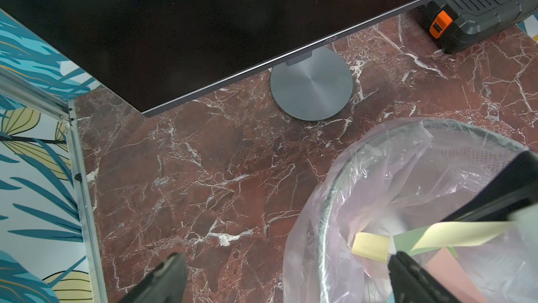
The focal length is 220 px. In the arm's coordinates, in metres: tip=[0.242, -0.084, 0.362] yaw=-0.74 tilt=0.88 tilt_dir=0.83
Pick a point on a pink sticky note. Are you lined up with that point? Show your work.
Pink sticky note: at (443, 267)
Where the gripper would land, going straight down: (286, 248)
Error right in the picture: about 0.189 m
Error up in the picture: about -0.021 m
Picture right, in the arm's axes = (cos(yaw), sin(yaw)) = (cos(-0.74), sin(-0.74)) = (0.738, -0.674)
Picture up, in the arm's axes = (-sin(yaw), cos(yaw)) = (0.674, 0.738)
Move = error right * picture right + error up * picture up = 0.189 * (0.738, -0.674) + (-0.021) * (0.674, 0.738) = (0.125, -0.143) m
Target = tip + move = (0.242, -0.084) + (0.125, -0.143) = (0.367, -0.227) m
Length of the move = sqrt(0.125^2 + (-0.143)^2) = 0.190 m
Lined up (within 0.02 m)? 0.190 >= 0.02, so no
